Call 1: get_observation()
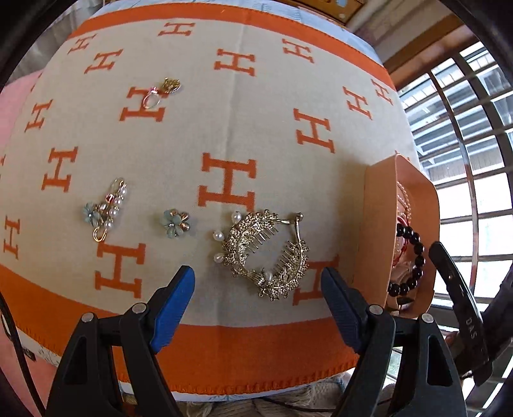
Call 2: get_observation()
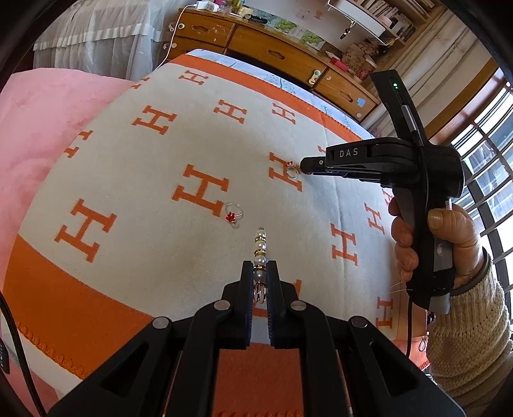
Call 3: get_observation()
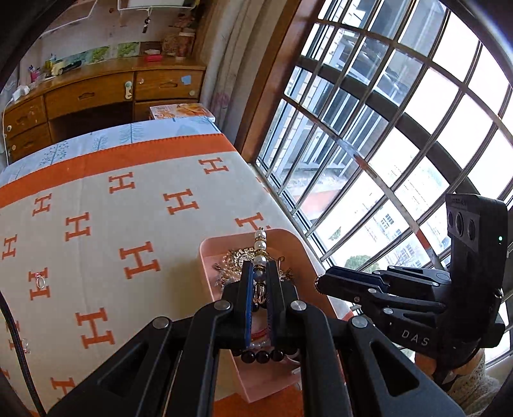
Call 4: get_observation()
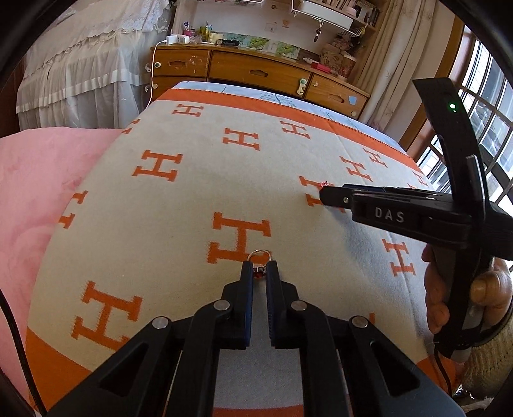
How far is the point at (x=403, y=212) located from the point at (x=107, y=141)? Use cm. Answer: 58.2 centimeters
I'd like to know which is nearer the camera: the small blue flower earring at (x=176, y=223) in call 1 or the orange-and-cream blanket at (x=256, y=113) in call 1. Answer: The small blue flower earring
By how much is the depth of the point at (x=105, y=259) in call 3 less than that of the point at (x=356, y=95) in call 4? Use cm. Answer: 59.0 centimeters
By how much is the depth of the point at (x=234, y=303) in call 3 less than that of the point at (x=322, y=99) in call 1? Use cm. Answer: 11.5 centimeters
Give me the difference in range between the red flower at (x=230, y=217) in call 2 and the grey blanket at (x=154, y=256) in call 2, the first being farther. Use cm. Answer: 4.2 centimeters
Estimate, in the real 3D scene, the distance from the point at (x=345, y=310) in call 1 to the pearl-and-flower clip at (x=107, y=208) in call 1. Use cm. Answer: 17.4 centimeters
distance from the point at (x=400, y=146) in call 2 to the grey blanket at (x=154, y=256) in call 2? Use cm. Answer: 19.6 centimeters
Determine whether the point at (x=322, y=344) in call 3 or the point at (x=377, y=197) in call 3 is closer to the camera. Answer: The point at (x=322, y=344) in call 3
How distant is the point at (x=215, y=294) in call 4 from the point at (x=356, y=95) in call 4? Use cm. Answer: 110.8 centimeters
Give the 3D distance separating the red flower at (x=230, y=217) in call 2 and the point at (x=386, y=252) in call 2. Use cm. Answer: 24.7 centimeters
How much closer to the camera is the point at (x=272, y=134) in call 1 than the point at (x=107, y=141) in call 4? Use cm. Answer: 20.5 centimeters
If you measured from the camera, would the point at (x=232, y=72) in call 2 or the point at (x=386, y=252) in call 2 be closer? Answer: The point at (x=386, y=252) in call 2
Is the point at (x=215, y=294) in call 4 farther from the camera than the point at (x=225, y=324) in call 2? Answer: Yes
